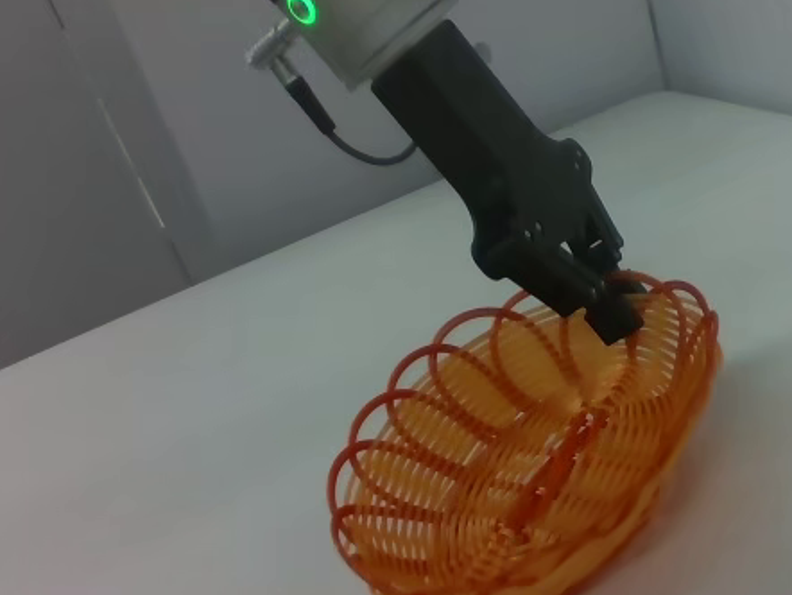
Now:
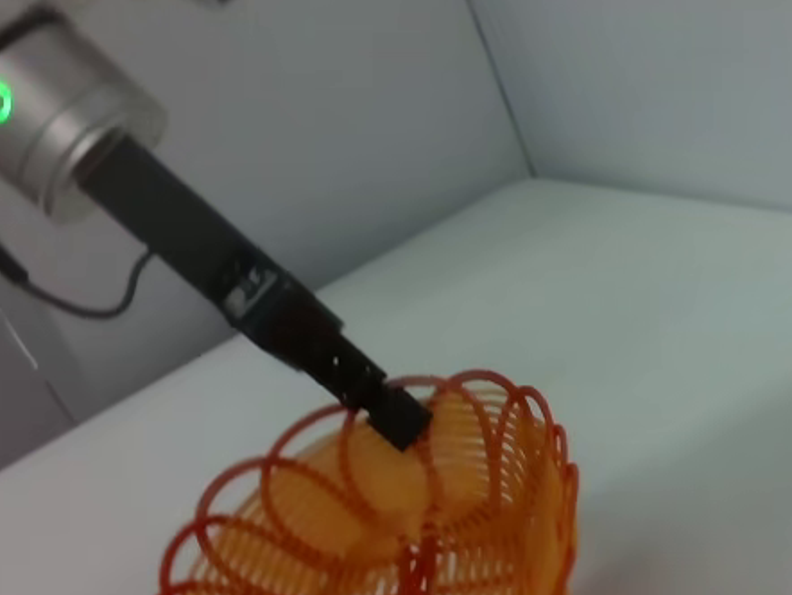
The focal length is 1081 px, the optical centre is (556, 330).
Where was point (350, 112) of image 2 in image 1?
[495, 2]
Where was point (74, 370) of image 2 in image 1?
[206, 227]
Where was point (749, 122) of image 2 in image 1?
out of view
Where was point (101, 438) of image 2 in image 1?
[228, 293]
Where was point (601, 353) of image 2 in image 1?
[726, 264]
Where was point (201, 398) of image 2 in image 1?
[325, 267]
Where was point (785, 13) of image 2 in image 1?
out of view
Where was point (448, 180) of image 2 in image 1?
[582, 83]
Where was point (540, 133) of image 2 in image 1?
[681, 44]
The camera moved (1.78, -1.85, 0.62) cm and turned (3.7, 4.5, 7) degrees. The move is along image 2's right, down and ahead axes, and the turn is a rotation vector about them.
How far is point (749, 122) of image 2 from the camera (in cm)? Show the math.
Same point in image 1: out of view, so can't triangulate
Estimated depth ≈ 63.5 cm
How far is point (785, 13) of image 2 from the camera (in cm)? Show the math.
Same point in image 1: out of view, so can't triangulate
Estimated depth ≈ 55.8 cm
